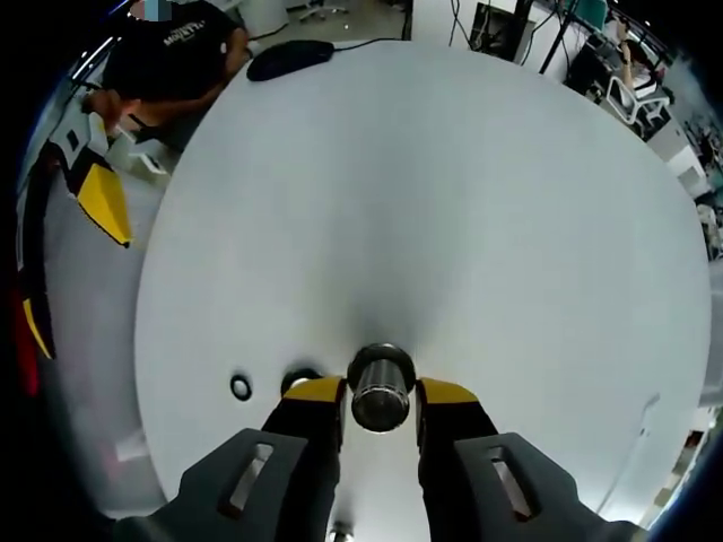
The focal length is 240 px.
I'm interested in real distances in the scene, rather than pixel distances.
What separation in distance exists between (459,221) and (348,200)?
0.073m

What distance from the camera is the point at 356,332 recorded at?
135mm

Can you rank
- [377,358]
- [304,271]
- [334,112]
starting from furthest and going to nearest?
[334,112] > [304,271] > [377,358]

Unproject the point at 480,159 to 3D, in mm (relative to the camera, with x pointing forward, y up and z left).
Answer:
(152, 87, -83)

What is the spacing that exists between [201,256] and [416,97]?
227mm

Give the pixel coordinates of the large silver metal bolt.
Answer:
(381,390)

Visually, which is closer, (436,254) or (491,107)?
(436,254)

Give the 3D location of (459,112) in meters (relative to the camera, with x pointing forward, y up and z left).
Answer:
(0.163, 0.142, -0.078)

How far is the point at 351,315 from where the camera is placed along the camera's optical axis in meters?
0.137

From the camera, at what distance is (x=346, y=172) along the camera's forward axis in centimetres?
15.7

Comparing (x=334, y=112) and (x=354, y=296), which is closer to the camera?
(x=354, y=296)

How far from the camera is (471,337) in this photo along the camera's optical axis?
0.425 ft

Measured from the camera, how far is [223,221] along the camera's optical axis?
0.158m

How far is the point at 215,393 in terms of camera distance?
0.133 metres

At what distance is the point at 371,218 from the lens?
0.148 metres

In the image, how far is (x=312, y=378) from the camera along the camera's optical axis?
12.9cm

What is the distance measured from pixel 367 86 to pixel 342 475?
1.046 ft
